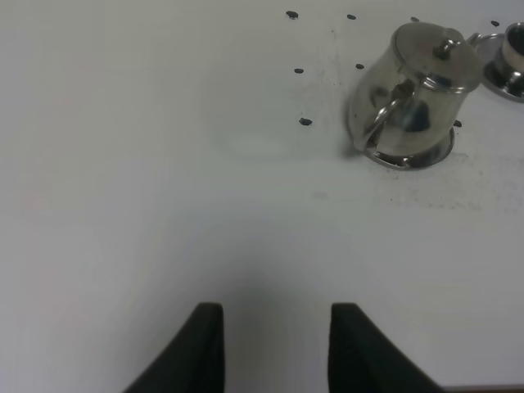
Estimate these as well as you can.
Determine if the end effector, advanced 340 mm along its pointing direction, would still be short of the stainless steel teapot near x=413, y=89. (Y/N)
N

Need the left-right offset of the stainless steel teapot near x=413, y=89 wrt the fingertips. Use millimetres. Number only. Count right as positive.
106

